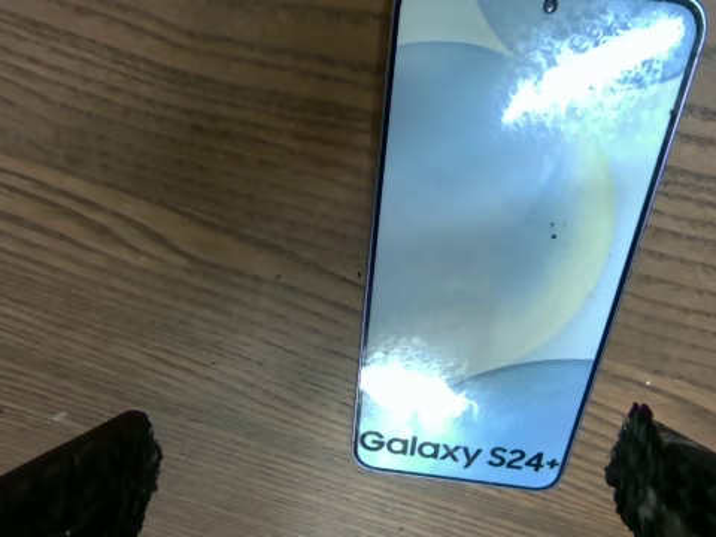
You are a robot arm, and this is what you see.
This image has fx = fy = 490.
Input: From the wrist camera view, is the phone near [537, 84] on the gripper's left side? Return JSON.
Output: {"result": false}
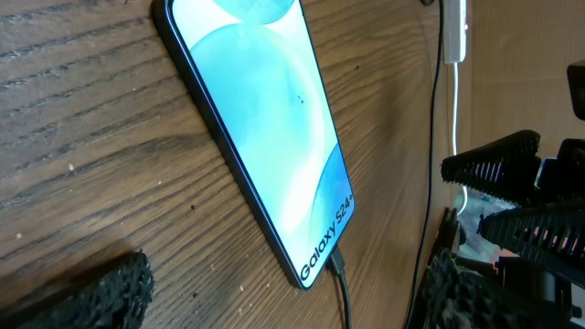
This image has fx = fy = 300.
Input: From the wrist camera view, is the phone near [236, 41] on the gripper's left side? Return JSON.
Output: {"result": true}
